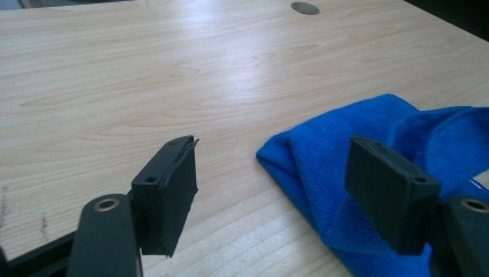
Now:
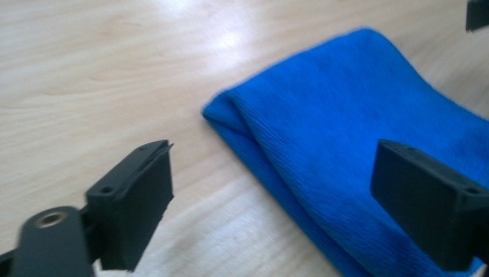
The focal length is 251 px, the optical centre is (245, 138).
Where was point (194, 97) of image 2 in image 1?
[247, 139]
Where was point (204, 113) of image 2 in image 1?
[258, 154]
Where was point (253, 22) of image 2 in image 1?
[293, 76]
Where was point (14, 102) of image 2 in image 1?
[105, 129]
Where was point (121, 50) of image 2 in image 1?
[186, 91]
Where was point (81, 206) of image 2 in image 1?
hidden
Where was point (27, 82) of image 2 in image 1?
[113, 113]
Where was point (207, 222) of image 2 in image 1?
[261, 246]
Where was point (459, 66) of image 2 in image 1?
hidden
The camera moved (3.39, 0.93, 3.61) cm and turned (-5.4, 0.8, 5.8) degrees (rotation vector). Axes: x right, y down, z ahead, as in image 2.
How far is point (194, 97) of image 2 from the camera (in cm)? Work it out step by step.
Same point in image 1: (247, 139)
Lens distortion: small
With the camera's turn undone = (247, 139) rotated by (5.4, -0.8, -5.8) degrees = (242, 115)
Shift in x = 242 - 194 = 48 px
Pixels from centre = 242 - 245 = -3 px
Depth = (focal length × move right - pixels from centre × move ahead) / shift = (251 × 3.39 - (-3) × 3.61) / 48 = (850.89 - (-10.83)) / 48 = 861.72 / 48 = 18.0 cm
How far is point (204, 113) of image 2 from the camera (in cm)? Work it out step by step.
Same point in image 1: (258, 154)
Lens distortion: small
With the camera's turn undone = (258, 154) rotated by (5.4, -0.8, -5.8) degrees = (255, 129)
Shift in x = 255 - 204 = 51 px
Pixels from centre = 255 - 245 = 10 px
Depth = (focal length × move right - pixels from centre × move ahead) / shift = (251 × 3.39 - 10 × 3.61) / 51 = (850.89 - 36.1) / 51 = 814.79 / 51 = 16.0 cm
